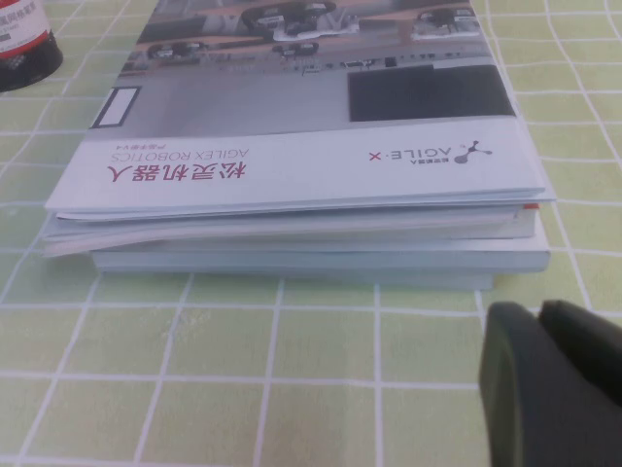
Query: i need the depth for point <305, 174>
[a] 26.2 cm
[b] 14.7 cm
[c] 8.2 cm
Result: a
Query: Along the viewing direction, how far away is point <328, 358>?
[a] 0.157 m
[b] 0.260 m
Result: b
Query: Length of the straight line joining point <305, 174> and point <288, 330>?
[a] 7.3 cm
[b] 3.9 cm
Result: a
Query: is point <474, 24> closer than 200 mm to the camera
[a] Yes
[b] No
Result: b
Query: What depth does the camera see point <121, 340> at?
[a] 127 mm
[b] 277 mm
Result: b
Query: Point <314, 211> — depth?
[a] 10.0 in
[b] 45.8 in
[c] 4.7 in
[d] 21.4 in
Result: a
